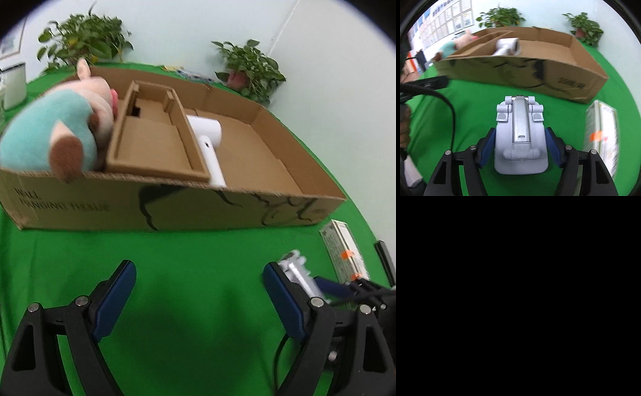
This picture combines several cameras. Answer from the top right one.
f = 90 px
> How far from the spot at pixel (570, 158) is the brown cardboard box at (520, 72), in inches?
Roughly 5.2 in
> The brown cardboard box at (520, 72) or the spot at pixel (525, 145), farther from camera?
The brown cardboard box at (520, 72)
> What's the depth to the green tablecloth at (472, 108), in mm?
Roughly 151 mm
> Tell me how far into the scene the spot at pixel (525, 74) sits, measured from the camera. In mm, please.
Roughly 142 mm
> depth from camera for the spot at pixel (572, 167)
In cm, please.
Roughly 4.9 cm
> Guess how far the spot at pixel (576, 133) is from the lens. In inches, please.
Roughly 4.9 in
